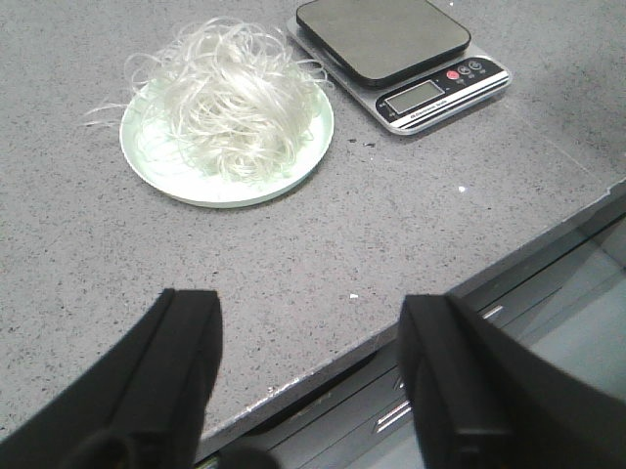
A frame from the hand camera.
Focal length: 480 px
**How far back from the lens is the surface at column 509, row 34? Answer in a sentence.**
Its depth is about 53.8cm.

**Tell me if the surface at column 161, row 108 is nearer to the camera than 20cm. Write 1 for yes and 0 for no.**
0

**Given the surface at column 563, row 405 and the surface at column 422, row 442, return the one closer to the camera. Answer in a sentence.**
The surface at column 563, row 405 is in front.

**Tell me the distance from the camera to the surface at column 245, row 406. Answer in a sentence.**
The depth is 29.5cm.

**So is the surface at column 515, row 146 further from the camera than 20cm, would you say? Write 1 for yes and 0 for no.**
1

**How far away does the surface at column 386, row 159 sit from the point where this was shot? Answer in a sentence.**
It's roughly 42.0cm from the lens.

